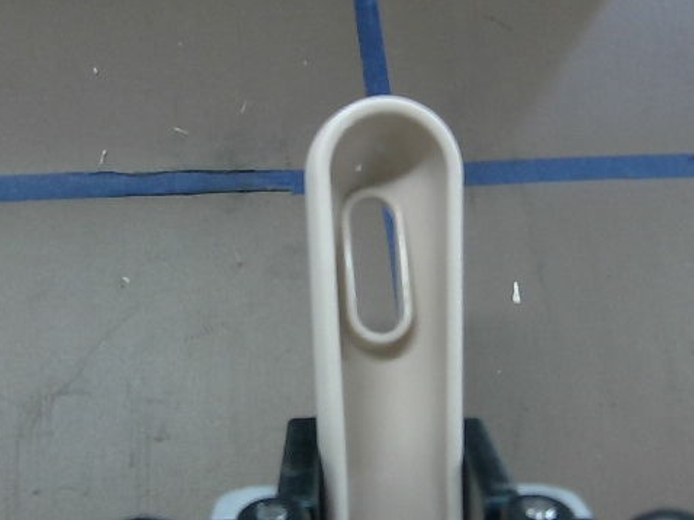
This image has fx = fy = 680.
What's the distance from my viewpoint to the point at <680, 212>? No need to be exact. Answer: 0.26 m
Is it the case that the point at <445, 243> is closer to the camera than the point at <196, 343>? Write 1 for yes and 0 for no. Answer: 1
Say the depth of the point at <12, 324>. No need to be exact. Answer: 0.22 m
